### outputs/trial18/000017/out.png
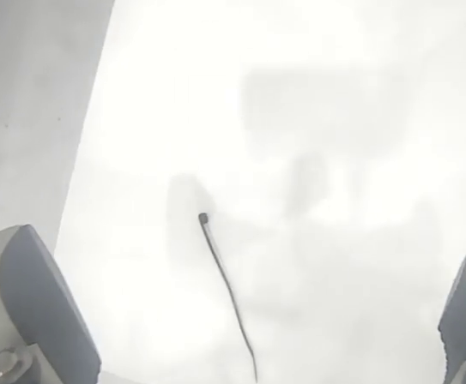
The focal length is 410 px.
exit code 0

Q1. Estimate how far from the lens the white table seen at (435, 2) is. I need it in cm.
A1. It's about 17.6 centimeters away.

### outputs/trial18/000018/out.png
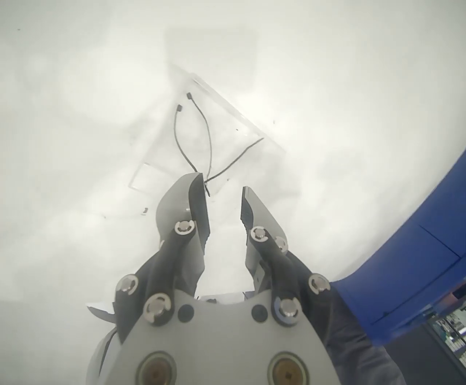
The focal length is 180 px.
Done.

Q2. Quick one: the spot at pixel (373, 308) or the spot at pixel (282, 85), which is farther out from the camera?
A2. The more distant is the spot at pixel (373, 308).

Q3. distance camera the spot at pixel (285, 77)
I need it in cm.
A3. Estimated at 15.2 centimeters.

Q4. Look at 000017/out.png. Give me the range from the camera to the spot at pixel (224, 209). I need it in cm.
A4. Maybe 20.3 centimeters.

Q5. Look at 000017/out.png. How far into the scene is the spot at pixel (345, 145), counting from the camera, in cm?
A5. 19.2 centimeters or so.

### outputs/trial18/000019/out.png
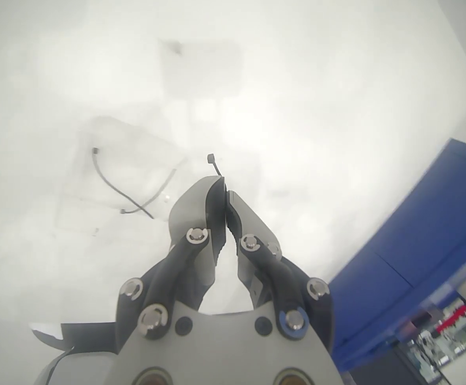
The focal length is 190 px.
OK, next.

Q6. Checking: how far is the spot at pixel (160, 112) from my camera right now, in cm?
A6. It's 16.9 centimeters away.

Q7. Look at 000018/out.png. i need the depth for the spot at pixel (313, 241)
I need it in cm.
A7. I'd say 31.3 centimeters.

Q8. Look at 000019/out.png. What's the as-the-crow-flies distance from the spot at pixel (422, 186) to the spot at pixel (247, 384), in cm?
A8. I get 55.7 centimeters.

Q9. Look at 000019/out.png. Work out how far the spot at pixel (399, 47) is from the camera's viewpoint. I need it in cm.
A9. It's about 20.3 centimeters away.

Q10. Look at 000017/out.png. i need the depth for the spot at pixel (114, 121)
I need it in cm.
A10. It's about 20.1 centimeters away.

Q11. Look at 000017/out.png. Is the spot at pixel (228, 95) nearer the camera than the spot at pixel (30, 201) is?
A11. Yes

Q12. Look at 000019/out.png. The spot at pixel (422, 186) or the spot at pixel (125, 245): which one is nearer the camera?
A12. The spot at pixel (125, 245) is the nearer one.

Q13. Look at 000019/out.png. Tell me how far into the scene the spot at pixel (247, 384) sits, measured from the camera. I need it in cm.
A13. About 4.5 centimeters from the camera.

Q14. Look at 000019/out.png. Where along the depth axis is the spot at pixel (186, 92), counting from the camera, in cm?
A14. Estimated at 16.7 centimeters.

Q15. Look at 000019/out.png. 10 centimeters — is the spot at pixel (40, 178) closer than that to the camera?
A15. No

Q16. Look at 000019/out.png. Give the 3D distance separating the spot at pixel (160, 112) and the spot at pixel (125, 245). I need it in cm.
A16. approx 16.9 centimeters

